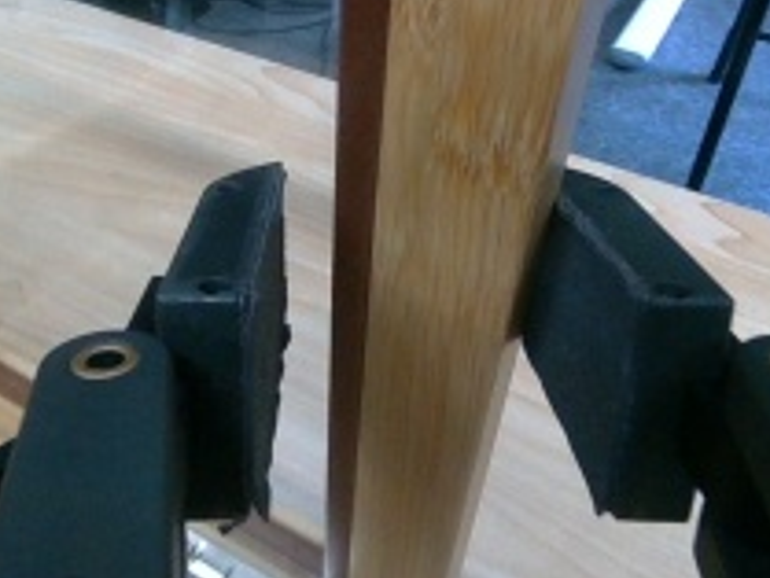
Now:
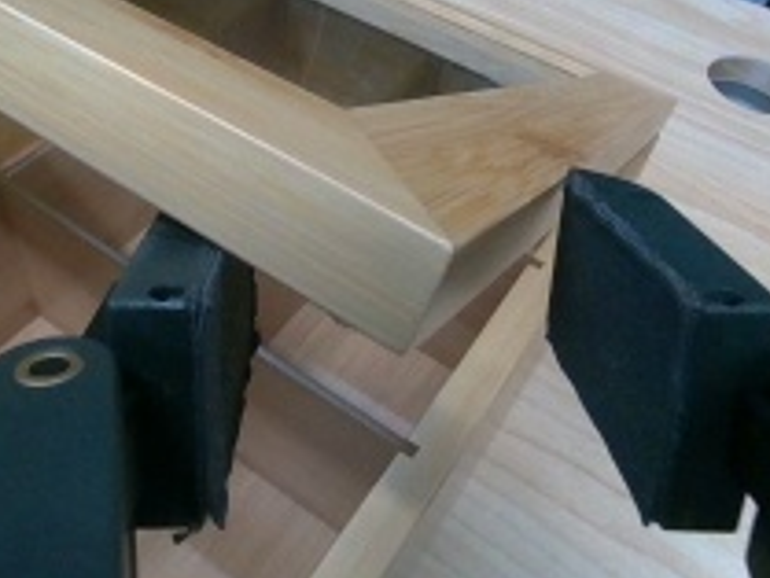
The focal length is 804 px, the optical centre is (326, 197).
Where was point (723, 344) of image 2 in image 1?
on the gripper
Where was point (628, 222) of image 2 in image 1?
on the gripper
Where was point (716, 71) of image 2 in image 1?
hidden
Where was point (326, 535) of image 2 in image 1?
out of view
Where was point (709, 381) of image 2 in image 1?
on the gripper
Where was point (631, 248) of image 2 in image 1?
on the gripper
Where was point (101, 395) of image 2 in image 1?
on the gripper
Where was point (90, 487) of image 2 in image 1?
on the gripper
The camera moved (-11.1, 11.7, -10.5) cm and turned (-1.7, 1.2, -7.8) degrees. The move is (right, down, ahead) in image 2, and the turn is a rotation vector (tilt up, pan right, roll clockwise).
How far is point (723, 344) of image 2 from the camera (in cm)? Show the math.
Same point in image 1: it moves with the camera, so can't triangulate
Depth by eye: about 7.0 cm
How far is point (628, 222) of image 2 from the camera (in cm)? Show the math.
Same point in image 1: it moves with the camera, so can't triangulate
Depth by eye: about 8.4 cm
